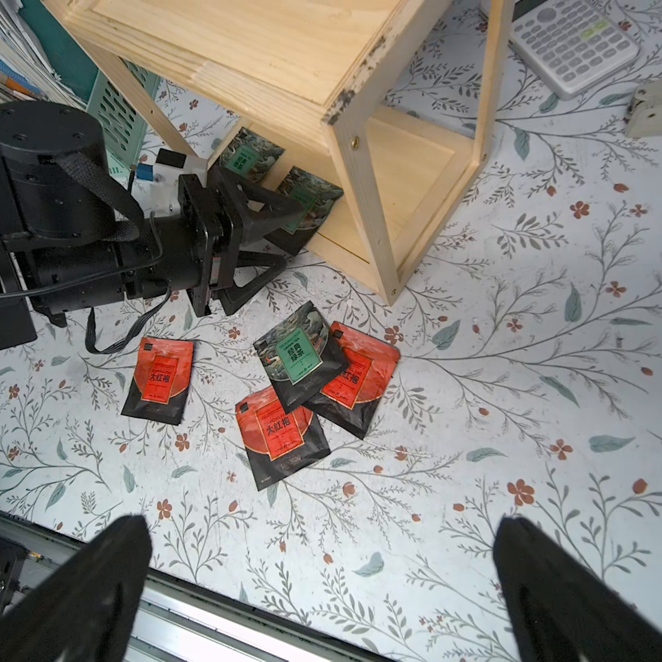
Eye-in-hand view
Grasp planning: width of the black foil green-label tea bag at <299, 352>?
About 7.7 centimeters, judging by the image.
